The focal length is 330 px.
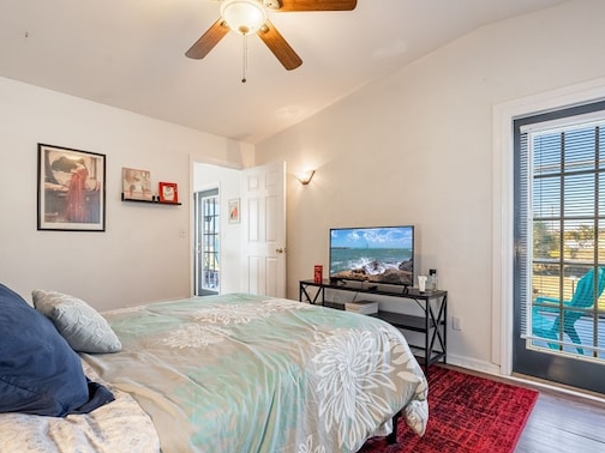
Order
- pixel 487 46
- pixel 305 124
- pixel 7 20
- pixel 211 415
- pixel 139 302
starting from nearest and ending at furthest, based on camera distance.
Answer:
pixel 211 415
pixel 7 20
pixel 487 46
pixel 139 302
pixel 305 124

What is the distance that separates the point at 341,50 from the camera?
306 cm

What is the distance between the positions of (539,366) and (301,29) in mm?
3302

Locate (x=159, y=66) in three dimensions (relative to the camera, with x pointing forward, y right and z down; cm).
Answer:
(298, -128, -142)

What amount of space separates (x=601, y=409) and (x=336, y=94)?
352 centimetres

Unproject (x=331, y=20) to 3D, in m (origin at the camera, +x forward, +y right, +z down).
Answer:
(2.66, 0.23, -1.60)

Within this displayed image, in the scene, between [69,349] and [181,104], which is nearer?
[69,349]

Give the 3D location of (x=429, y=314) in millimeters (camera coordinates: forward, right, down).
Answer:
(2860, 1077, 756)

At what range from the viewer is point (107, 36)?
2549 mm

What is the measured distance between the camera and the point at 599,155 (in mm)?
2518

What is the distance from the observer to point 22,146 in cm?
290

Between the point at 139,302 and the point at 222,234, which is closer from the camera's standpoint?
the point at 139,302

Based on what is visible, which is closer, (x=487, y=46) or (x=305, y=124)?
(x=487, y=46)

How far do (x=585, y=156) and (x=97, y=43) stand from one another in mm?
3819

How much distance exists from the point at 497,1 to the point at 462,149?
3.59 feet

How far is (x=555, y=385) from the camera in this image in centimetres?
258

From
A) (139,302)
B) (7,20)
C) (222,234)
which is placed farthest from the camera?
(222,234)

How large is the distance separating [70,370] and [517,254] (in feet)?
10.3

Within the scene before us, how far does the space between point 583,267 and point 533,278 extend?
1.10ft

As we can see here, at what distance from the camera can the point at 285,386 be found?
1.17 meters

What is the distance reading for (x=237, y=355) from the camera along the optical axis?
49.8 inches

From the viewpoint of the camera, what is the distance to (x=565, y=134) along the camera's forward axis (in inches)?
105

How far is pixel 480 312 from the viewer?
290cm
